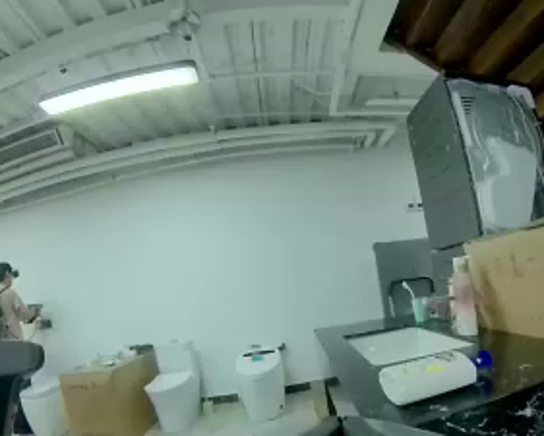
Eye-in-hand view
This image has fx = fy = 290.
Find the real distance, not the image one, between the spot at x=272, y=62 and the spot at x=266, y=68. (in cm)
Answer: 8 cm
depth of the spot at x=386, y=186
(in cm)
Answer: 314 cm
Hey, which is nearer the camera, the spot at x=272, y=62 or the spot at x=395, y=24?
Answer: the spot at x=395, y=24
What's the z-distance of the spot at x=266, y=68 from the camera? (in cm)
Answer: 249 cm
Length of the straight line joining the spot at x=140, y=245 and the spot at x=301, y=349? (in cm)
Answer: 202 cm
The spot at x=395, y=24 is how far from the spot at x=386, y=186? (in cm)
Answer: 170 cm
